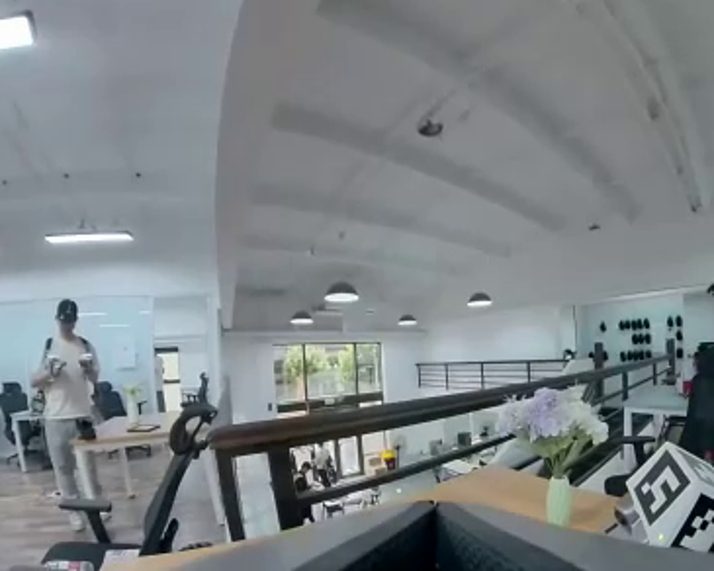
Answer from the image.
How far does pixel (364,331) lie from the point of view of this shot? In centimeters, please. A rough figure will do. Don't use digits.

seven hundred twenty-two centimetres

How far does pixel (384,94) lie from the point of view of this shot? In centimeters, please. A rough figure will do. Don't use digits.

two hundred ninety-six centimetres

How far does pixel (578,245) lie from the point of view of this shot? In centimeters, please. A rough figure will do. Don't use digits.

five hundred twenty-five centimetres

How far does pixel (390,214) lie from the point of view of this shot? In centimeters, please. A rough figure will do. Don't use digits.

five hundred twenty-one centimetres

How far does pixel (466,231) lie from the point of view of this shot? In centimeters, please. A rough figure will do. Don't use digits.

five hundred seventy centimetres

